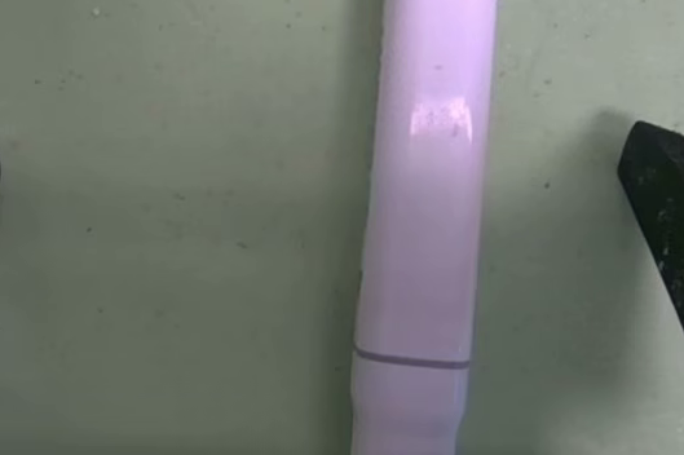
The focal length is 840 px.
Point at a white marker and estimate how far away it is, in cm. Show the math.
Location: (428, 162)
Opposite edges: (374, 159), (483, 167)
Apparent size = √((483 − 374)² + (167 − 159)²) = 109 px
Real size ≈ 1.4 cm
Depth = focal length × real size / apparent size = 840 × 1.4 / 109 = 10.8 cm
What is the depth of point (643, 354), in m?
0.114
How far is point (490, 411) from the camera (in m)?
0.115
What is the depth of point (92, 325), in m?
0.118
